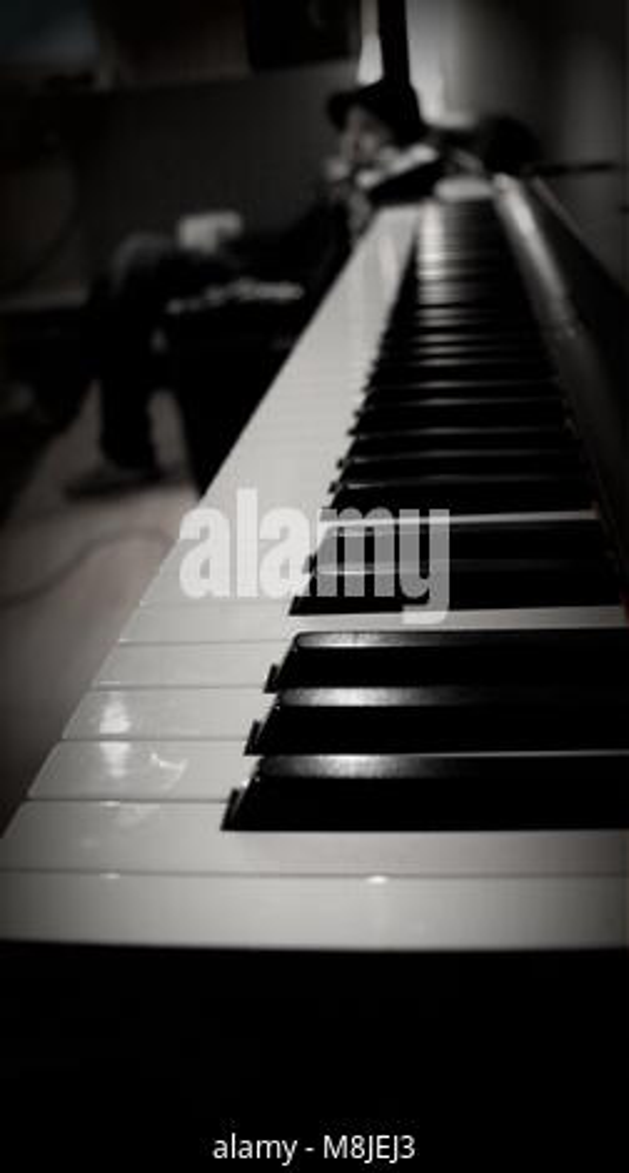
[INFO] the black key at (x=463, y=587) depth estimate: 489 mm
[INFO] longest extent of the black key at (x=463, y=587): 89 mm
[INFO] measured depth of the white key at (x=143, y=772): 415 mm
